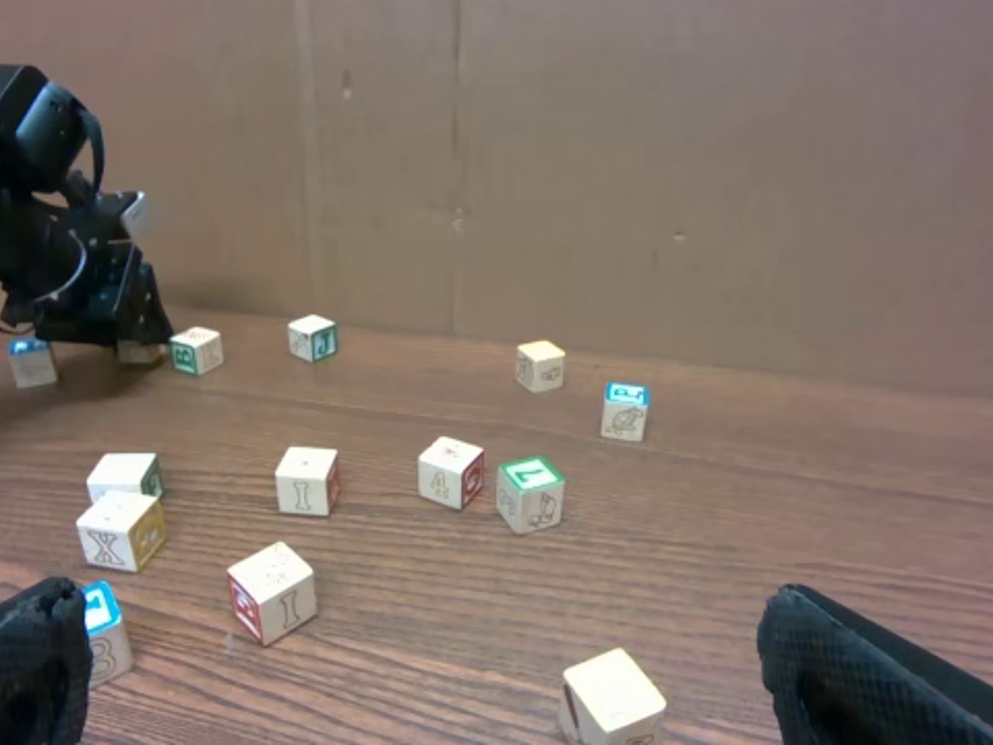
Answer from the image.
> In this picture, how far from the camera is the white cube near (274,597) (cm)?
30.7 centimeters
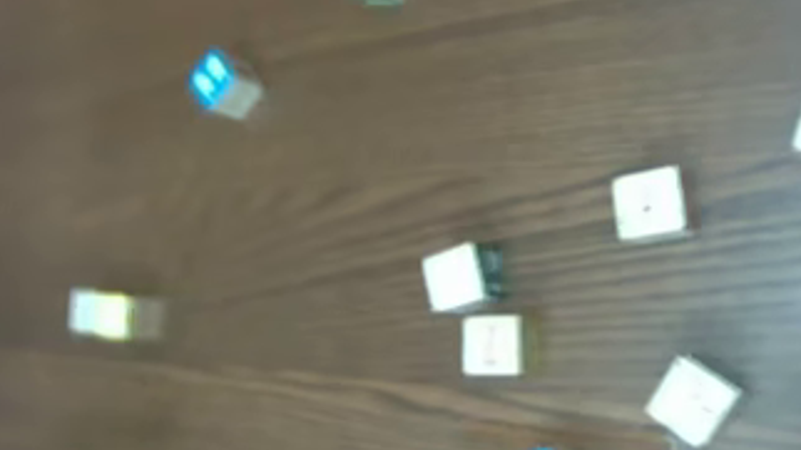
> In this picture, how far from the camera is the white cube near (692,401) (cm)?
35.9 centimeters
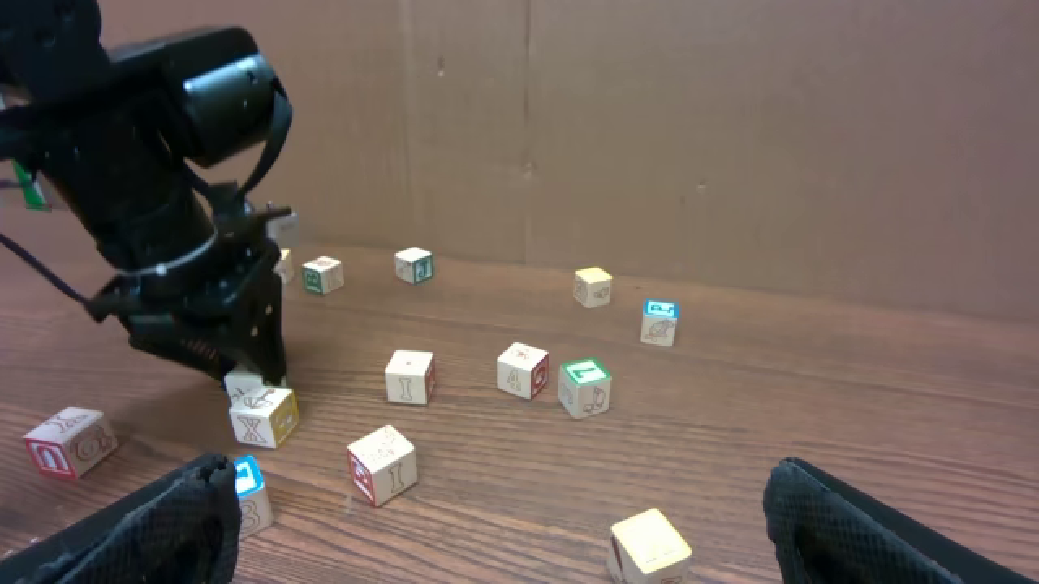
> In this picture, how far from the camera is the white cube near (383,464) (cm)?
30.7 centimeters
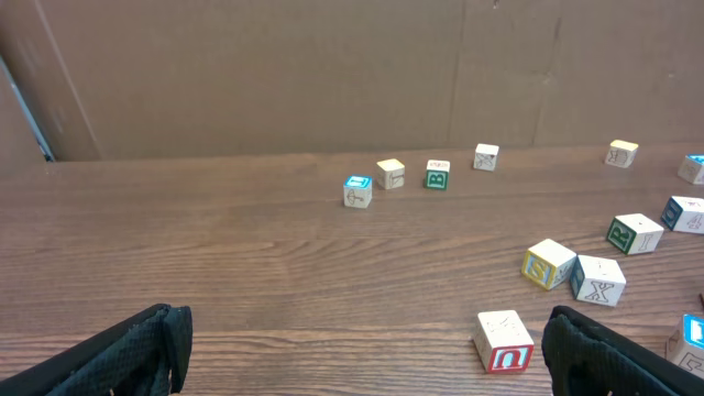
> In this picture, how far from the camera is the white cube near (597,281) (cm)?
29.6 centimeters
